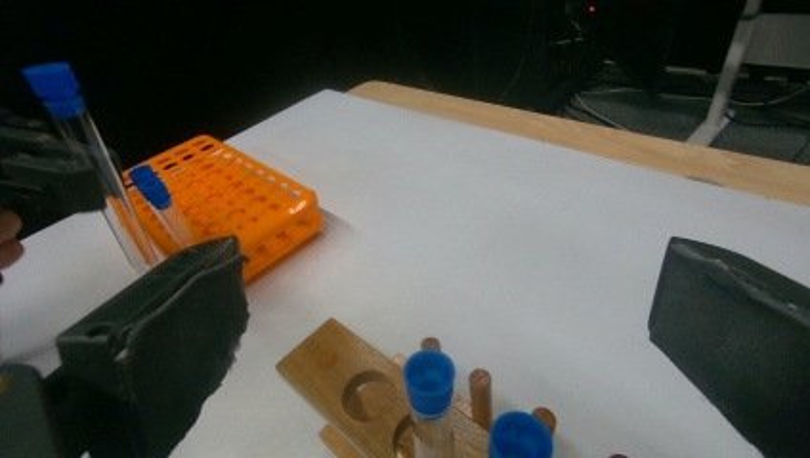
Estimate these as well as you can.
If you cropped inward from the right edge of this photo, which would be cut off first, the blue-capped test tube at pixel x=52, y=81 or the blue cap at pixel x=428, y=369? Answer: the blue cap
Suppose the wrist-camera picture is spun 180 degrees. Of the blue cap at pixel x=428, y=369 or the blue-capped test tube at pixel x=52, y=81, which ends up closer to the image's bottom? Answer: the blue-capped test tube
If this photo were printed on clear film and viewed from the front, would the blue cap at pixel x=428, y=369 be on the right or left of the blue-capped test tube at pixel x=52, y=81? Answer: right
Suppose the orange rack at pixel x=237, y=199 gets flicked horizontally so it leaves the picture as soon as possible. Does it go left or right? Answer: left
